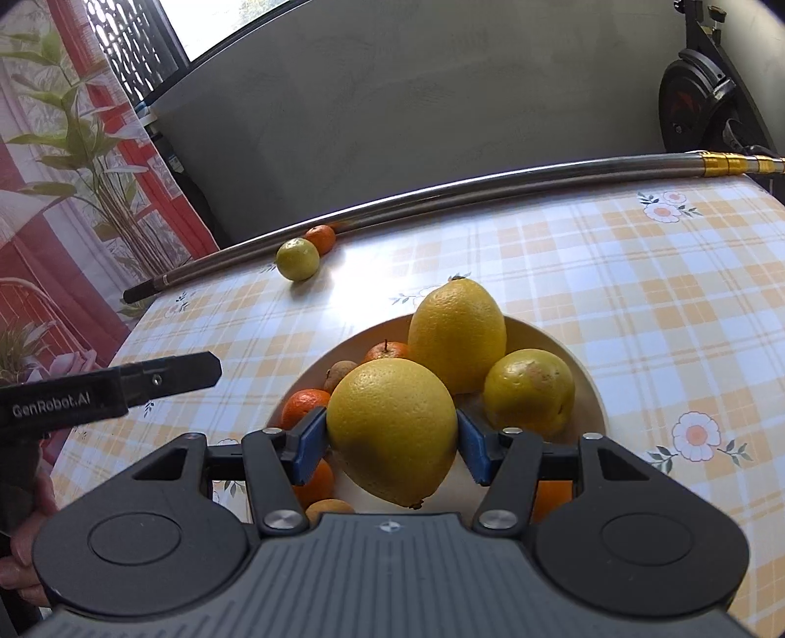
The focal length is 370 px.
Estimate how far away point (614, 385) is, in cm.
18.0
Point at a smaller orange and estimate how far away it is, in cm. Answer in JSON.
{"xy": [320, 235], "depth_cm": 40.8}
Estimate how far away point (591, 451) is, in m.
0.076
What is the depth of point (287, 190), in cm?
150.5
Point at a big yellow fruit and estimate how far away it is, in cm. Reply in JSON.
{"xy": [391, 415], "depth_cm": 11.2}
